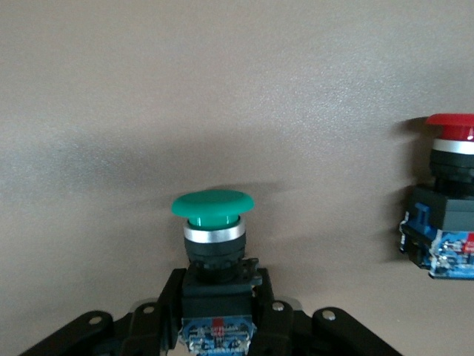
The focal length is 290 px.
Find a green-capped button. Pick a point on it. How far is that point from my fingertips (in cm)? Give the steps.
Where the fingertips would meet: at (219, 283), depth ≈ 16.4 cm
Green-capped button: at (215, 209), depth ≈ 12.5 cm
Forward = object depth − fingertip depth = 12.5 − 16.4 = -3.9 cm
Right of the fingertips ≈ 0.1 cm
Down from the fingertips ≈ -4.7 cm
Straight-line distance = √(forward² + right² + down²) = √((-3.9)² + 0.1² + (-4.7)²) = 6.1 cm
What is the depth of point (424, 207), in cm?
13.9
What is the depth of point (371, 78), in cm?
14.8
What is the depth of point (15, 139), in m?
0.153
